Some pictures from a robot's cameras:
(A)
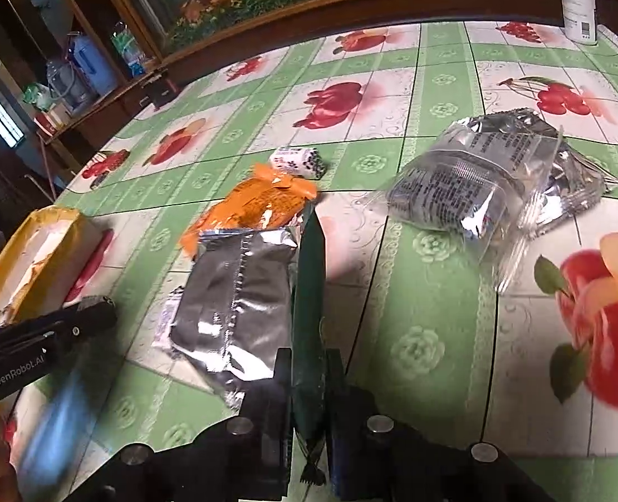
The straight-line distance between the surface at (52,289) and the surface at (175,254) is 14 centimetres.
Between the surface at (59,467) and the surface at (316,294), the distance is 21 centimetres.
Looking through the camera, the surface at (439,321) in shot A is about 14 centimetres away.
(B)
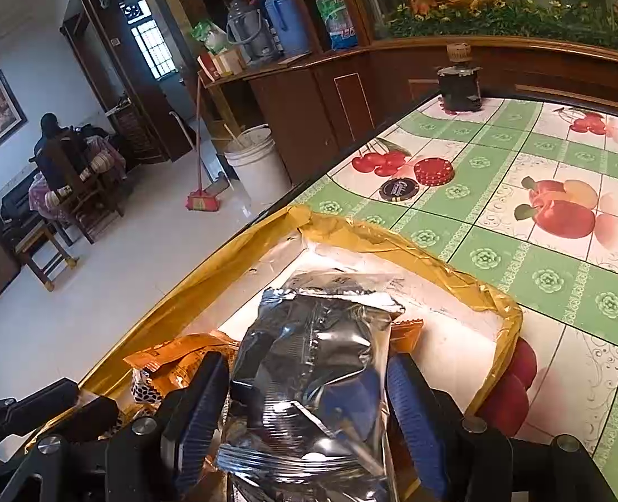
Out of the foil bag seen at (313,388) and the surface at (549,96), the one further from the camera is the surface at (549,96).
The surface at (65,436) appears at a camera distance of 11 centimetres.
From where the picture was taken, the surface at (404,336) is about 17 centimetres away.
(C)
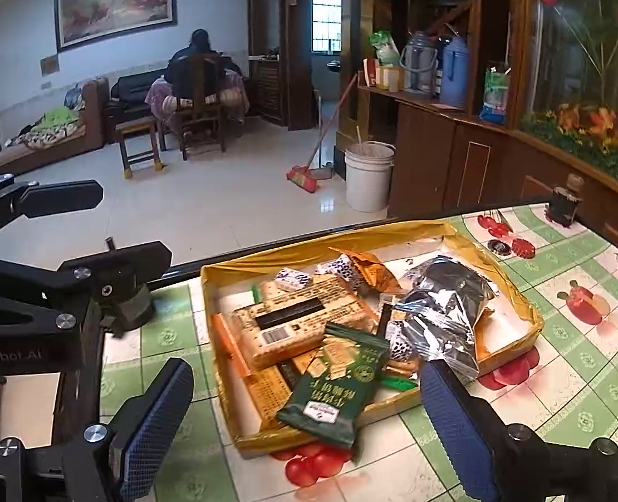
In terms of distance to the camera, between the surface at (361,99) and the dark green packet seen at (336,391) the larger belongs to the surface at (361,99).
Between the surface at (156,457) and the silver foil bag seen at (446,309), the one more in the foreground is the surface at (156,457).
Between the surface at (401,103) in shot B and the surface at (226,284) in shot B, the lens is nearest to the surface at (226,284) in shot B.
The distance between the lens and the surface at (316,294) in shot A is 12 centimetres.
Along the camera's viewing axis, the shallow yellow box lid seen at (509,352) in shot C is 25 centimetres out.
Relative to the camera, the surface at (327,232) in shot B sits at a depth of 24 centimetres.
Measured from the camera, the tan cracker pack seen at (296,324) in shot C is 27 centimetres away.
